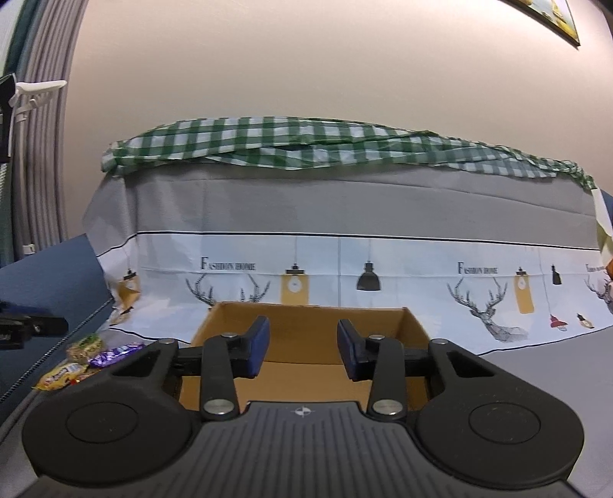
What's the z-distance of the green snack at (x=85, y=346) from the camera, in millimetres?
372 millimetres
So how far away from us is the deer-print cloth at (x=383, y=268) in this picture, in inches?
25.3 inches
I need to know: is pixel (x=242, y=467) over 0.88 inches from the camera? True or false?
True
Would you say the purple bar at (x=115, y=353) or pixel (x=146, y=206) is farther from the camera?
Pixel (x=146, y=206)
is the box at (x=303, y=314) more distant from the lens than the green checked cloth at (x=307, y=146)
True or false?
False
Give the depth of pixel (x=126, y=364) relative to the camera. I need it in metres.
0.071 metres
